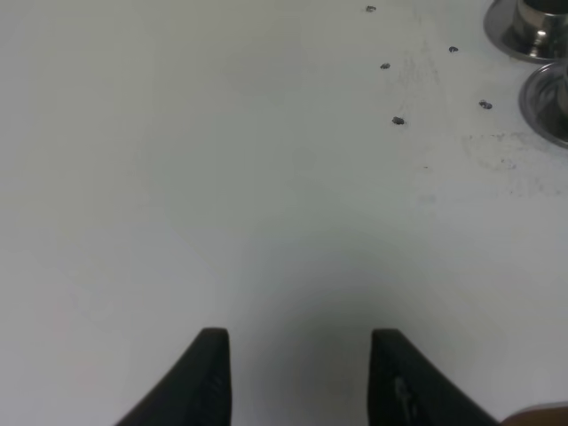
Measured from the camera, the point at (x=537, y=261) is 36.6 cm away.
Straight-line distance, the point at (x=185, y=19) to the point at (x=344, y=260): 29.2 cm.
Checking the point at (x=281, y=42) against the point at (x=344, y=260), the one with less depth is the point at (x=344, y=260).
